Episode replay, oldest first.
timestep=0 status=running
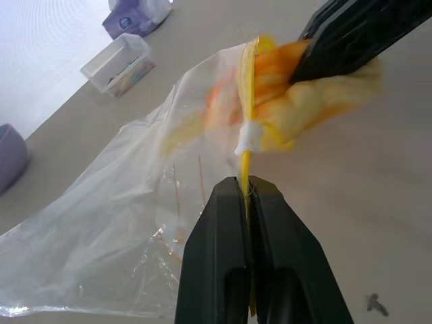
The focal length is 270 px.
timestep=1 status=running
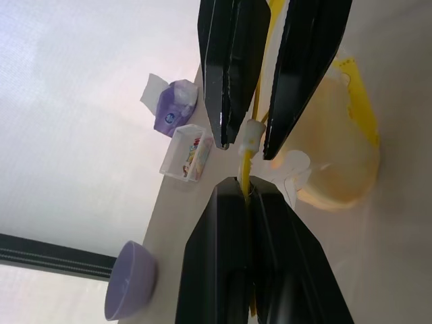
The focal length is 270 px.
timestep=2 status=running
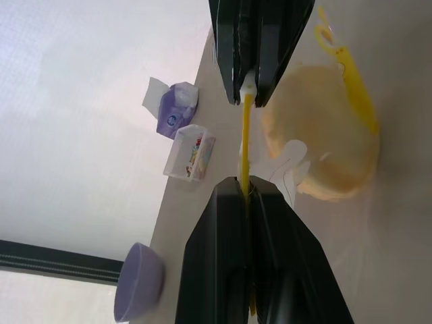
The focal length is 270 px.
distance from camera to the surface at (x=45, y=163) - 78.6 cm
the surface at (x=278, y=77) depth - 9.6 cm
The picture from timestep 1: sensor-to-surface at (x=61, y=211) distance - 80.0 cm
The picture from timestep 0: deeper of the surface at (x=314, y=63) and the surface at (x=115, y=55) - The surface at (x=115, y=55)
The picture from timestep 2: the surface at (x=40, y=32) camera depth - 71.8 cm
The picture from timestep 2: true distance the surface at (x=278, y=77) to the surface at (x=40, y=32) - 85.8 cm
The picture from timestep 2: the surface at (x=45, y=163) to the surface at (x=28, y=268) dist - 29.6 cm
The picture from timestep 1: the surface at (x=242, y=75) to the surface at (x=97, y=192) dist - 86.2 cm
